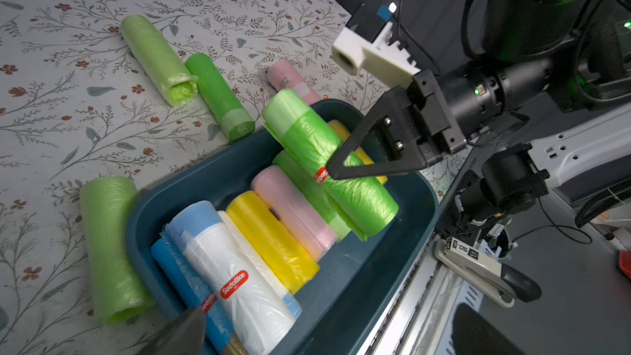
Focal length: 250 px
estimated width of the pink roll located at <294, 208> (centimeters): 4.0
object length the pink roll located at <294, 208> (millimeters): 126
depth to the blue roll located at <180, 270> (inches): 9.6
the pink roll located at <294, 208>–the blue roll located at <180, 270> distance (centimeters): 13.4
